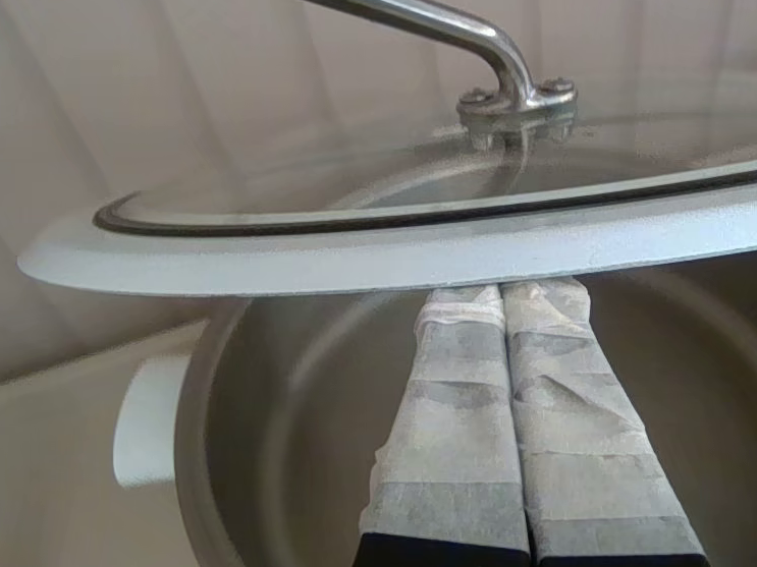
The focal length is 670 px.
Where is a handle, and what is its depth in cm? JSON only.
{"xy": [147, 415], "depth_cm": 32.8}
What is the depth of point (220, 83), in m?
0.444
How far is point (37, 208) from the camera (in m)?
0.439
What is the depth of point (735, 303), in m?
0.364
